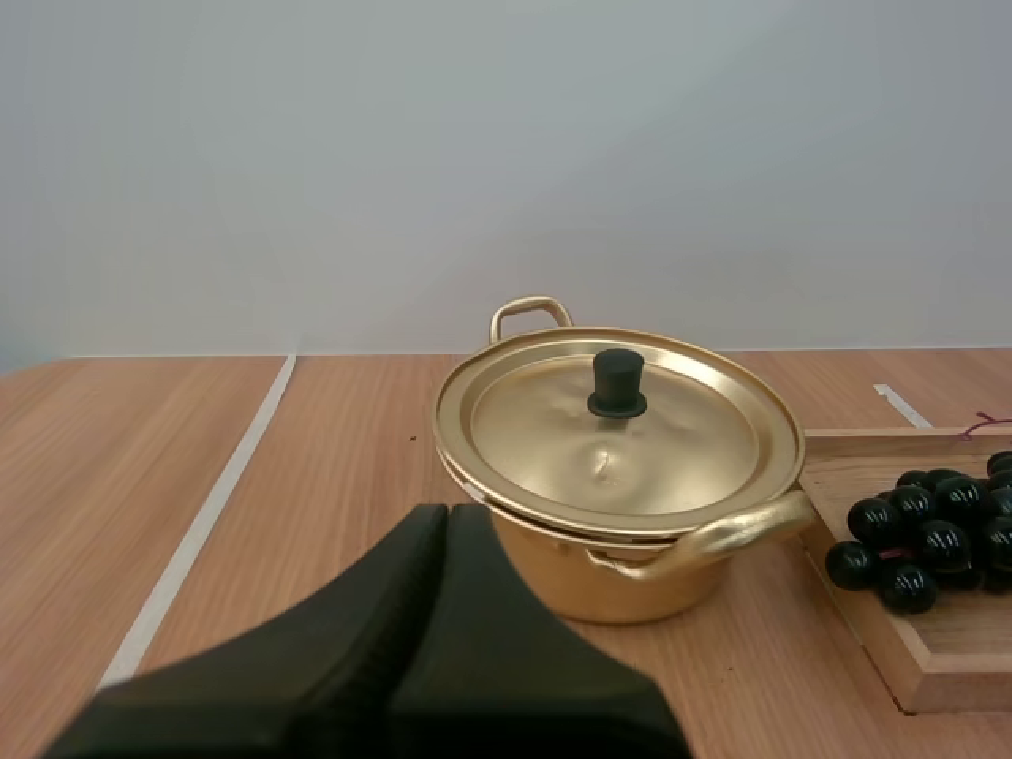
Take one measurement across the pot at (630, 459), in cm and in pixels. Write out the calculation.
Actual size ≈ 18.8 cm
Edge pixels: (519, 299), (719, 583)
Size in pixels = √((719 − 519)² + (583 − 299)²) = 347 px
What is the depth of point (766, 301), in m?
0.488
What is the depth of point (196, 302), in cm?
47.2
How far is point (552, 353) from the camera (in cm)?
35.1
